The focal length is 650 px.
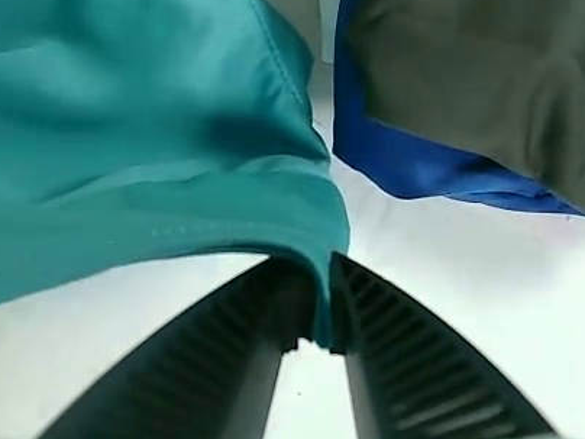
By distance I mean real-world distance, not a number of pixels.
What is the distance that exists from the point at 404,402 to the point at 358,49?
11.6 cm

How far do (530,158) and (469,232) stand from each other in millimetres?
83

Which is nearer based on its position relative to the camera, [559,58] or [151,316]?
[559,58]

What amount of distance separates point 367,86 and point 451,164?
42mm

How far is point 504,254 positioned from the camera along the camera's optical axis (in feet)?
0.910

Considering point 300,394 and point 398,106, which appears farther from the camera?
point 300,394

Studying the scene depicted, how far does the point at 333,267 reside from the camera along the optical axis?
5.32 inches

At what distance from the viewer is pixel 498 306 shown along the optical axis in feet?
0.917

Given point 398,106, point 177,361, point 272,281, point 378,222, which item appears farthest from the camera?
point 378,222

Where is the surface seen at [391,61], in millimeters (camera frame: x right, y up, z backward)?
(27, 44, -177)

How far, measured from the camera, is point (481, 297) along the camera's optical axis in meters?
0.278

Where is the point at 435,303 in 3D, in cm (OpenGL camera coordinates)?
(6.0, -3.6, -27.4)

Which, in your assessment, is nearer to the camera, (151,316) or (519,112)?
(519,112)

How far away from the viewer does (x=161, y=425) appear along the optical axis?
0.089m

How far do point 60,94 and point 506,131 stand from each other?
141mm

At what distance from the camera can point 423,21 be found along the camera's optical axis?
7.03 inches

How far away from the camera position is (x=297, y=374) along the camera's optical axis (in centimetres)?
26.7

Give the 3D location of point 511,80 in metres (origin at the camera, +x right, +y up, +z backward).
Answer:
(0.063, 0.040, -0.180)

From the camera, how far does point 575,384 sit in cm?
29.0

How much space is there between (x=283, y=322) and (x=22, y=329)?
0.513 ft

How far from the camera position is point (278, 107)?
0.752ft

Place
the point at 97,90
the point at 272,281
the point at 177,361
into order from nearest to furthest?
the point at 177,361 → the point at 272,281 → the point at 97,90
